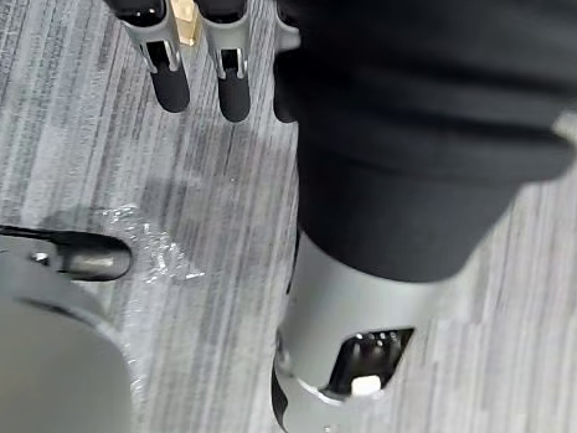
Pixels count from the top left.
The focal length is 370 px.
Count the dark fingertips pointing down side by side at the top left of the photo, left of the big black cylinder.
Two
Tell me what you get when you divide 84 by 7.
Dividing 84 by 7 gives 12.
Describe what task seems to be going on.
A robot hand with black-tipped fingers is being held over a streaky grey surface, but the exact task isn't clear.
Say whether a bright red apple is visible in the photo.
No
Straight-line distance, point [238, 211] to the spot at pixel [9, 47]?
16.7 inches.
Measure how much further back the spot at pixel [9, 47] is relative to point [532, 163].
19.0 inches.
